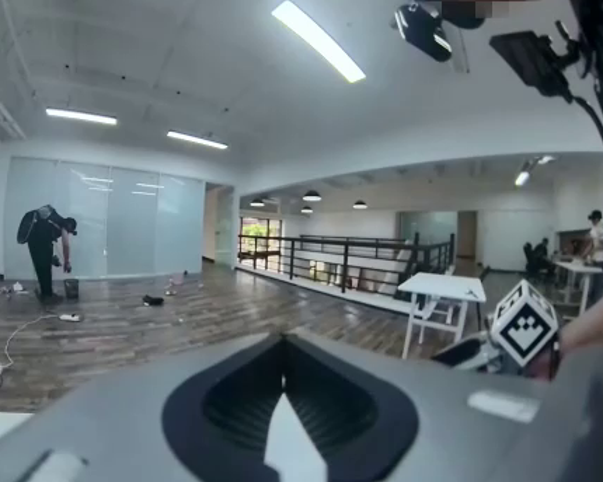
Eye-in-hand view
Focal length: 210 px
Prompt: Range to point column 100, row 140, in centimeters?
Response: 283.1

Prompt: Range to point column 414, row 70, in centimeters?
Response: 242.4

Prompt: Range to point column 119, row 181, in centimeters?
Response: 323.8

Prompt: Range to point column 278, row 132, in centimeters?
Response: 440.7

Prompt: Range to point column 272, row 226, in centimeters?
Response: 529.6

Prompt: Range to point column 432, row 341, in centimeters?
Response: 198.4

